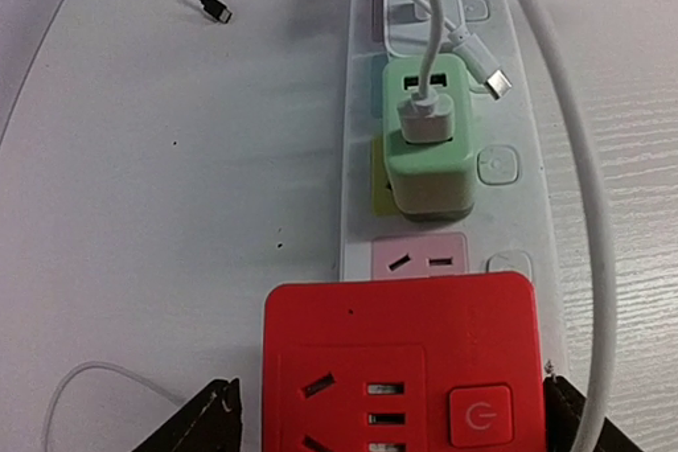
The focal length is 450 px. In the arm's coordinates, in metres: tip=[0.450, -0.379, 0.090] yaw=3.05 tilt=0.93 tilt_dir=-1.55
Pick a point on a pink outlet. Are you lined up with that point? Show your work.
Pink outlet: at (434, 255)
Going straight down, the gripper lands at: (386, 408)
Offset right in the picture ~ 0.009 m
Offset up in the picture ~ 0.051 m
Picture right, in the arm's axes = (cos(yaw), sin(yaw)) = (cos(3.05), sin(3.05)) = (-0.996, 0.091)
Picture up, in the arm's axes = (-sin(yaw), cos(yaw)) = (-0.091, -0.996)
Move = offset right * picture right + offset up * picture up = 0.009 * (-0.996, 0.091) + 0.051 * (-0.091, -0.996) = (-0.014, -0.050) m
New position = tip + move = (0.450, -0.379) + (-0.014, -0.050) = (0.436, -0.429) m
Length of the move = sqrt((-0.014)**2 + (-0.050)**2) = 0.052 m
Lined up (within 0.02 m)? 0.052 >= 0.02, so no
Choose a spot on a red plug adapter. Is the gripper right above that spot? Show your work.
Red plug adapter: at (402, 385)
Going straight down, the gripper lands at: (386, 408)
Offset right in the picture ~ 0.005 m
Offset up in the picture ~ 0.004 m
Picture right, in the arm's axes = (cos(yaw), sin(yaw)) = (cos(3.05), sin(3.05)) = (-0.996, 0.091)
Picture up, in the arm's axes = (-sin(yaw), cos(yaw)) = (-0.091, -0.996)
Move = offset right * picture right + offset up * picture up = 0.005 * (-0.996, 0.091) + 0.004 * (-0.091, -0.996) = (-0.005, -0.004) m
New position = tip + move = (0.450, -0.379) + (-0.005, -0.004) = (0.445, -0.383) m
Length of the move = sqrt((-0.005)**2 + (-0.004)**2) = 0.006 m
Lined up (within 0.02 m)? 0.006 < 0.02, so yes
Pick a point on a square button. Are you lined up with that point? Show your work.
Square button: at (481, 409)
Going straight down, the gripper lands at: (386, 408)
Offset right in the picture ~ 0.021 m
Offset up in the picture ~ 0.000 m
Picture right, in the arm's axes = (cos(yaw), sin(yaw)) = (cos(3.05), sin(3.05)) = (-0.996, 0.091)
Picture up, in the arm's axes = (-sin(yaw), cos(yaw)) = (-0.091, -0.996)
Move = offset right * picture right + offset up * picture up = 0.021 * (-0.996, 0.091) + 0.000 * (-0.091, -0.996) = (-0.021, 0.002) m
New position = tip + move = (0.450, -0.379) + (-0.021, 0.002) = (0.429, -0.377) m
Length of the move = sqrt((-0.021)**2 + 0.002**2) = 0.021 m
Lined up (within 0.02 m)? 0.021 >= 0.02, so no
